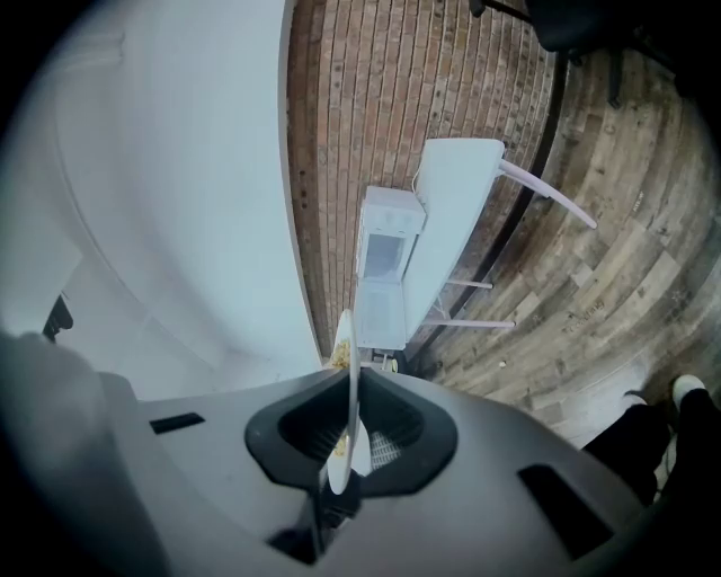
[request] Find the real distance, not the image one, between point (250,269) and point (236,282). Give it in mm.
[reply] Straight line: 273 mm.
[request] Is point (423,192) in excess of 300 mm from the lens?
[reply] Yes.
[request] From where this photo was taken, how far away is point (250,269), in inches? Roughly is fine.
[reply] I'd say 45 in.
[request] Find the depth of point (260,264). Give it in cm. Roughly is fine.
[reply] 111 cm or so.
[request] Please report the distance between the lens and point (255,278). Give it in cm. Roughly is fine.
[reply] That's 122 cm.
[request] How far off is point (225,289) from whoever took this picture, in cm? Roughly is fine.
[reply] Approximately 133 cm.
